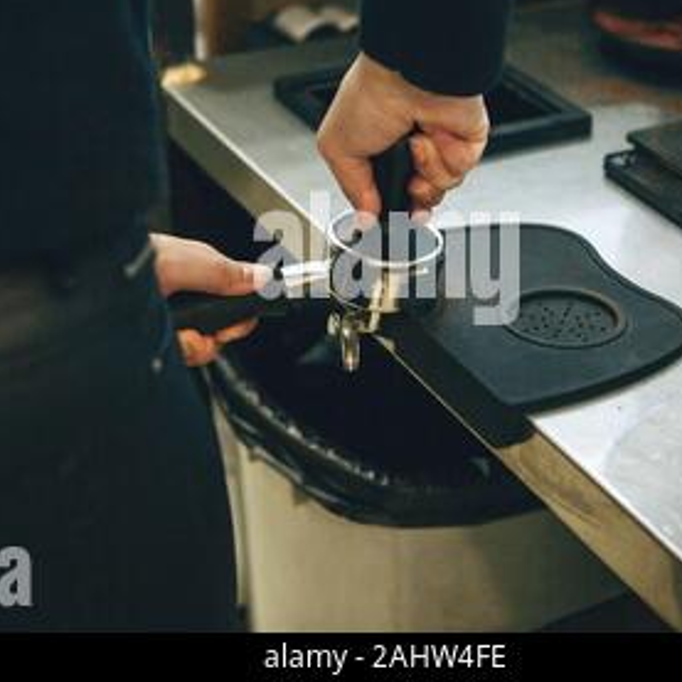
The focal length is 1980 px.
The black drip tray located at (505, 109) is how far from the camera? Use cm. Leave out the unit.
146.9
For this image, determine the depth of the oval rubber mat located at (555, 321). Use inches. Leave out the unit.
45.1
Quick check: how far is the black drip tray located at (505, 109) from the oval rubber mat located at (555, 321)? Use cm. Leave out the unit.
35.7
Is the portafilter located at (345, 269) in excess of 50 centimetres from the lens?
Yes
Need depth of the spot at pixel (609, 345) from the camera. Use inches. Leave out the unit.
44.1
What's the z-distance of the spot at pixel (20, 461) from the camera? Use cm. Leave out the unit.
89.4
